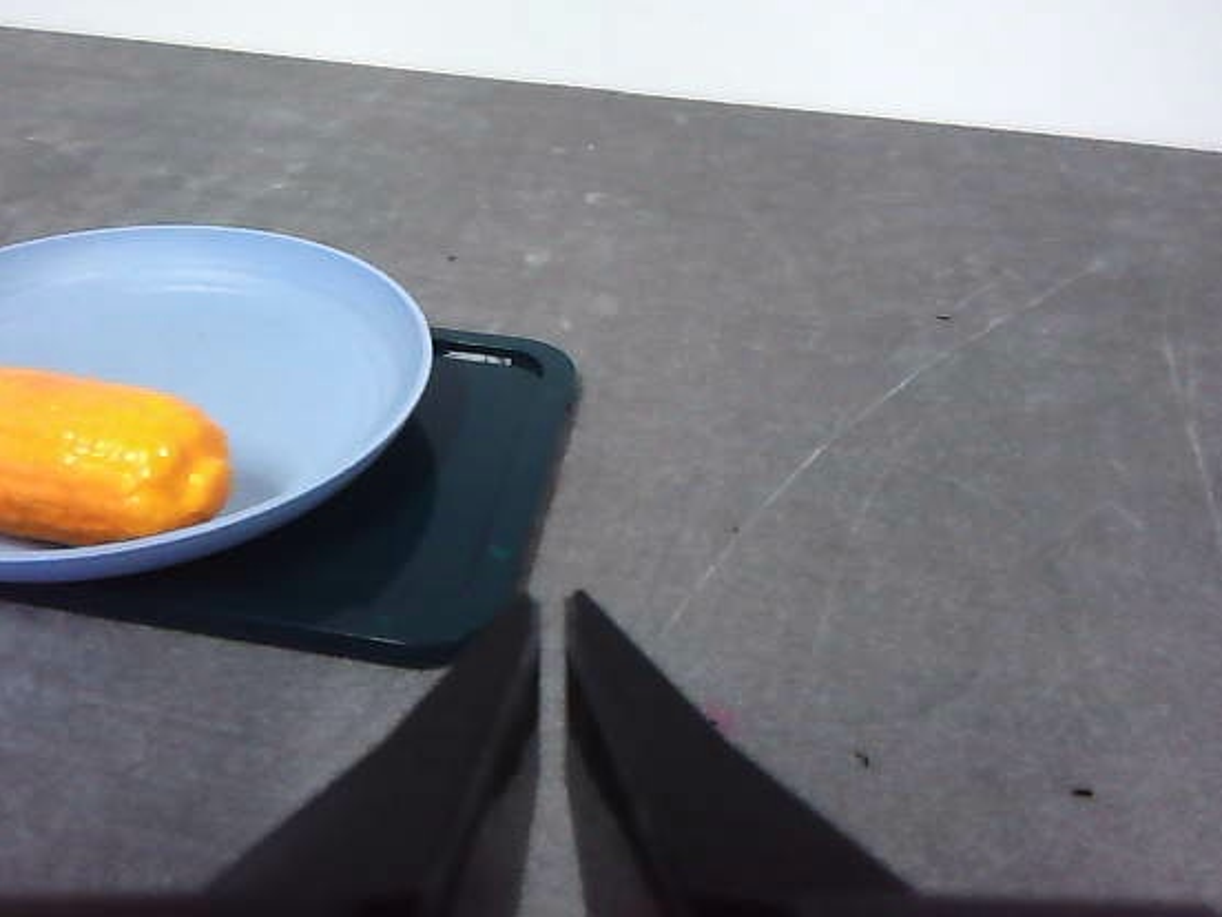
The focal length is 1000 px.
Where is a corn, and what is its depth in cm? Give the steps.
Pixel: (5, 450)
Opposite edges: (9, 533), (34, 371)
Size in pixels = √((34 - 9)² + (533 - 371)²) = 164 px
Real size ≈ 4.6 cm
Distance from the camera = focal length × real size / size in pixels = 1000 × 4.6 / 164 = 28.0 cm
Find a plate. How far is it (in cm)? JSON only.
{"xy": [286, 335], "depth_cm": 39.0}
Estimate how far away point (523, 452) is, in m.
0.34
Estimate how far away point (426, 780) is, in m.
0.08
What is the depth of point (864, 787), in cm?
24.8
